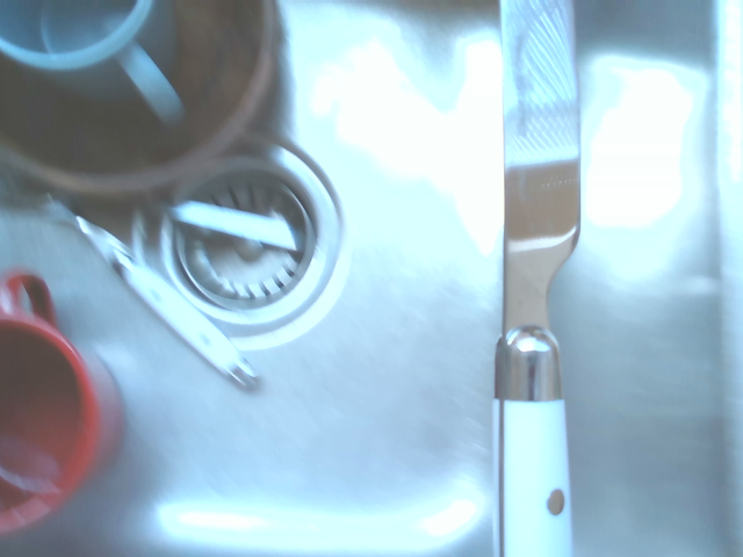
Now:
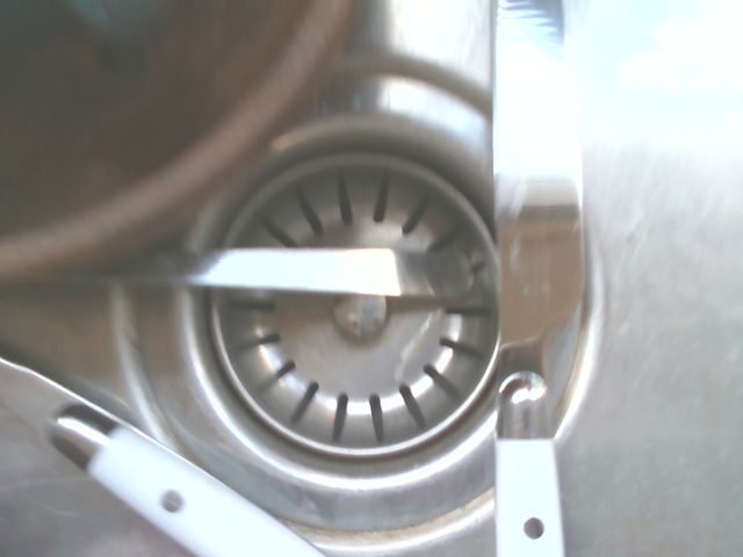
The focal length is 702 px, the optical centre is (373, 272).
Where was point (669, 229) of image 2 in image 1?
[380, 230]
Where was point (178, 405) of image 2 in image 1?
[158, 267]
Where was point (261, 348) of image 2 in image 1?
[201, 258]
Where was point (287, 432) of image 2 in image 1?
[203, 290]
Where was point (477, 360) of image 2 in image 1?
[297, 277]
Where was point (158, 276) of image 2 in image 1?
[159, 211]
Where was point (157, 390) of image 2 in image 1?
[150, 259]
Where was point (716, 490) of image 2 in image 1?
[379, 342]
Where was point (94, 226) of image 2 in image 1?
[142, 184]
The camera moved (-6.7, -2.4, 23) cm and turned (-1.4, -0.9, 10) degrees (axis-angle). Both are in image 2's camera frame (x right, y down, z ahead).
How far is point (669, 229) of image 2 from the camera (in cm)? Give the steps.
In image 1: (380, 230)
Lens distortion: small
With the camera's turn undone = (380, 230) rotated by (1.4, 0.9, -10) degrees = (382, 211)
Parallax in x = 382 - 669 = -287 px
Pixels from centre = 382 - 373 = 9 px
Depth = (focal length * move right - pixels from centre * move ahead) / parallax = (702 * (-6.7) - 9 * 23) / (-287) = (-4703.4 - 207) / (-287) = -4910.4 / (-287) = 17.1 cm
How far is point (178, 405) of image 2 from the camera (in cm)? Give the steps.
In image 1: (158, 267)
Lens distortion: small
With the camera's turn undone = (158, 267) rotated by (1.4, 0.9, -10) degrees = (171, 286)
Parallax in y = 286 - 405 = -119 px
Pixels from centre = 286 - 272 = 14 px
Depth = (focal length * move down - pixels from centre * move ahead) / parallax = (702 * (-2.4) - 14 * 23) / (-119) = (-1684.8 - 322) / (-119) = -2006.8 / (-119) = 16.9 cm
